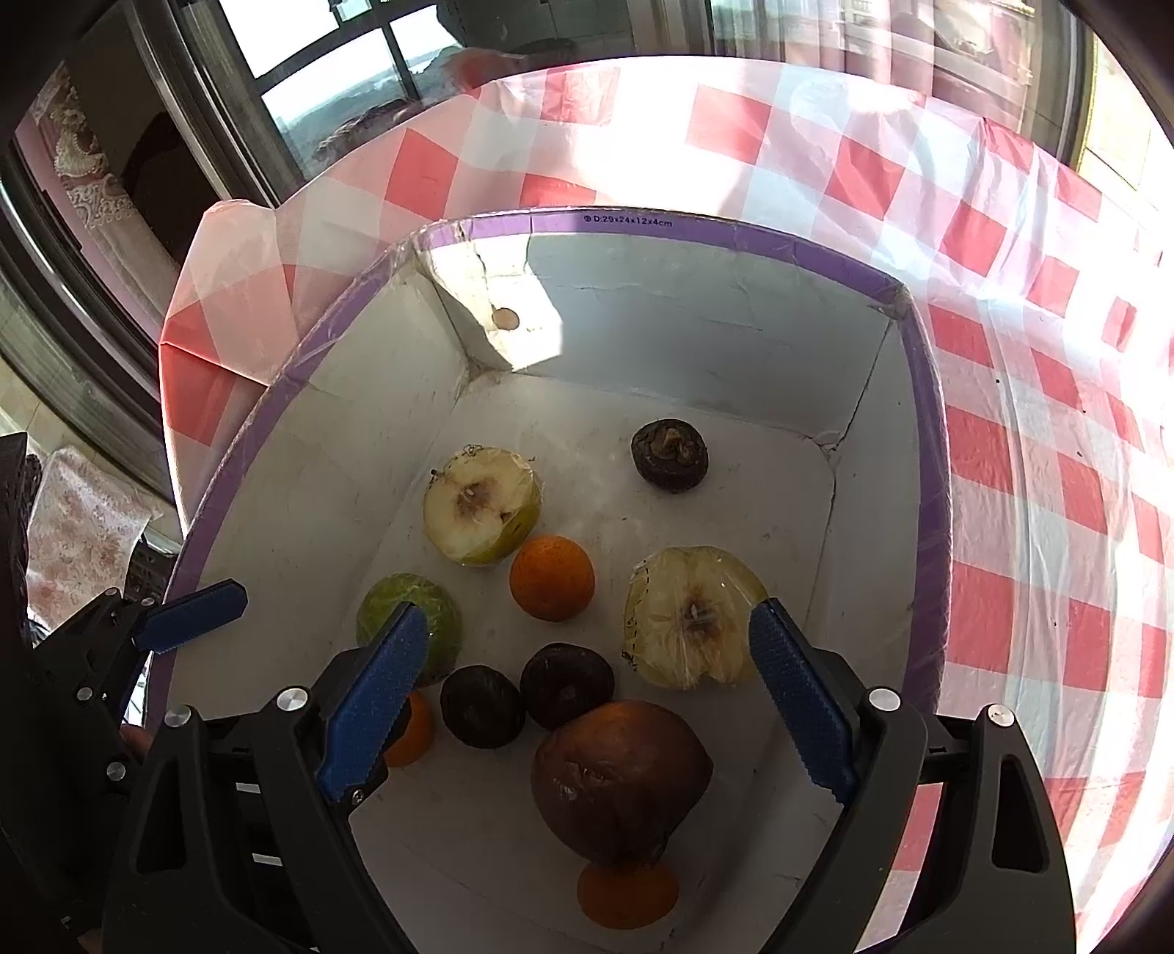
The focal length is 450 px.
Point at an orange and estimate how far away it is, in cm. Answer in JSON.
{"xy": [552, 574], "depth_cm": 19.3}
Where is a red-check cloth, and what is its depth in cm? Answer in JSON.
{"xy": [817, 137], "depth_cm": 22.1}
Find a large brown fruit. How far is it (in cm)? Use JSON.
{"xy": [625, 770], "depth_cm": 12.5}
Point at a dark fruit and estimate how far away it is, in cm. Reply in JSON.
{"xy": [564, 680], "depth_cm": 17.6}
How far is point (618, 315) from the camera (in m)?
0.219
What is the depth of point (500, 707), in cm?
17.4
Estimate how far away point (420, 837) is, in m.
0.168
